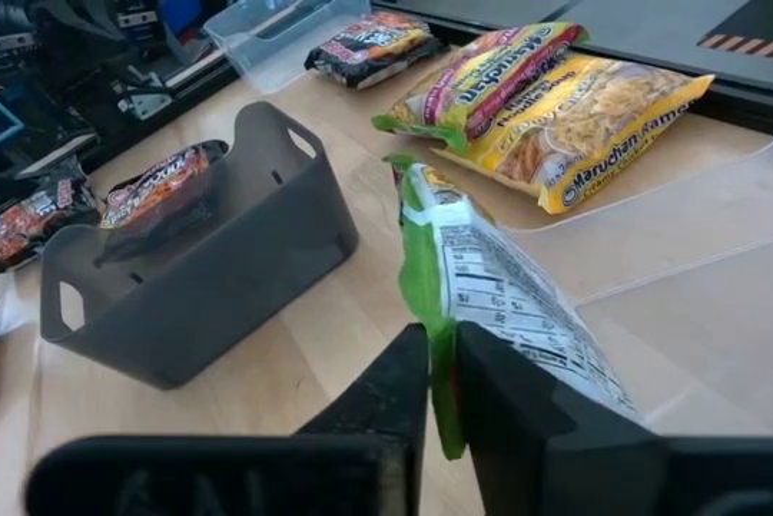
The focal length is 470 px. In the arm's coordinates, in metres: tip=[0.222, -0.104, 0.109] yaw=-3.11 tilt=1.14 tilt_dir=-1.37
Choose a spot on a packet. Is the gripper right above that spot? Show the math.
Packet: pixel (514, 308)
Spot straight below the gripper: (525, 495)
Error right in the picture: about 0.018 m (measured parallel to the ground, though from here the point appears left of the landing spot)
Error up in the picture: about 0.006 m
Picture right, in the arm's axes = (cos(yaw), sin(yaw)) = (cos(-3.11), sin(-3.11)) = (-1.000, -0.032)
Picture up, in the arm's axes = (-sin(yaw), cos(yaw)) = (0.032, -1.000)
Move = error right * picture right + error up * picture up = 0.018 * (-1.000, -0.032) + 0.006 * (0.032, -1.000) = (-0.018, -0.007) m
New position = tip + move = (0.222, -0.104) + (-0.018, -0.007) = (0.204, -0.111) m
Length of the move = sqrt((-0.018)^2 + (-0.007)^2) = 0.019 m
Lined up (within 0.02 m)? 0.019 < 0.02, so yes
